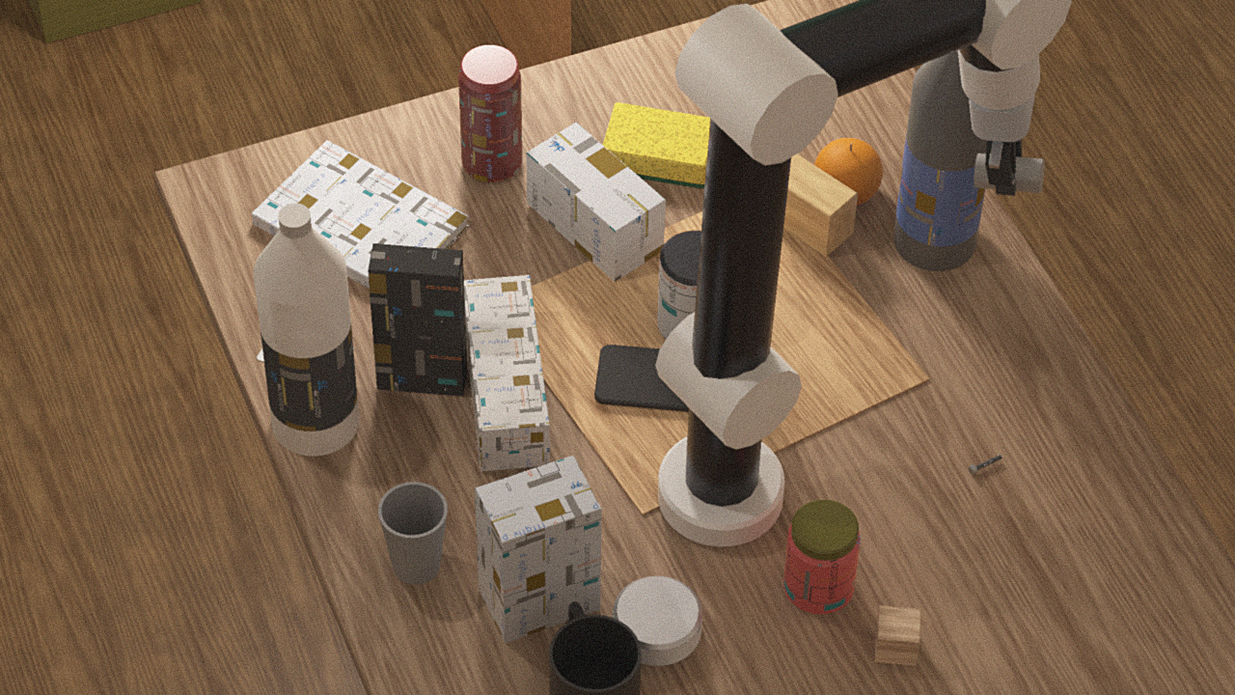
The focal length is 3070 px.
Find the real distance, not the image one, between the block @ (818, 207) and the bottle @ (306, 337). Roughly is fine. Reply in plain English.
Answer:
About 59 centimetres, straight-line.
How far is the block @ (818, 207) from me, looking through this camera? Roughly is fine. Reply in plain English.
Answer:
Estimated at 318 centimetres.
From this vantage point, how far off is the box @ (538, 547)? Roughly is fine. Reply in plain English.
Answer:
Estimated at 282 centimetres.
